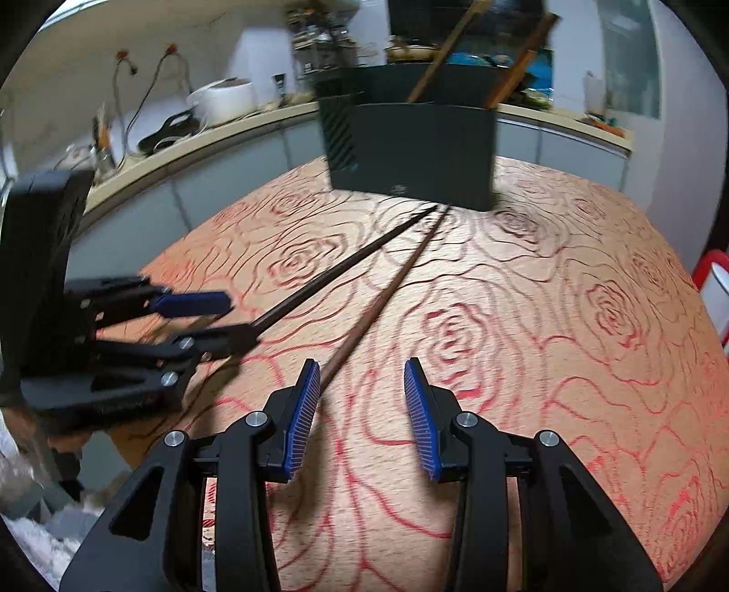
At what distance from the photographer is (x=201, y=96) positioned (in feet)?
2.542

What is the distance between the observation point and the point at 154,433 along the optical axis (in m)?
0.117

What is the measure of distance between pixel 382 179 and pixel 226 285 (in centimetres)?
21.3

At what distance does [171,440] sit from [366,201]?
0.990 feet

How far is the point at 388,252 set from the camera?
22.9cm

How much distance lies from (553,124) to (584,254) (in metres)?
0.909

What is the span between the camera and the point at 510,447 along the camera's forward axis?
7.0 cm

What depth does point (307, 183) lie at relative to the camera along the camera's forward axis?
0.390m

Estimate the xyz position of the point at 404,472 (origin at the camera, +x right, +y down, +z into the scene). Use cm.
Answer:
(1.8, 7.5, 10.4)

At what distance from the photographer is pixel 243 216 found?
32.8 centimetres

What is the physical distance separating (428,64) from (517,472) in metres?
0.350

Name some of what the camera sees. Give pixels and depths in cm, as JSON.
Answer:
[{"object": "brown chopstick", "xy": [378, 300], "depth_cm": 18.6}]

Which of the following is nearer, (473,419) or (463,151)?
(473,419)

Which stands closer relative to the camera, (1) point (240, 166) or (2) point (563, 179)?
(2) point (563, 179)

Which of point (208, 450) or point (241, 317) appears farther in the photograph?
point (241, 317)

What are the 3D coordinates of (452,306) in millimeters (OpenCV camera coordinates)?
(59, 5, 176)

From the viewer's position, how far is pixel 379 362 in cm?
15.0

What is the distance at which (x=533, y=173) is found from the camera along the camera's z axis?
38.7cm
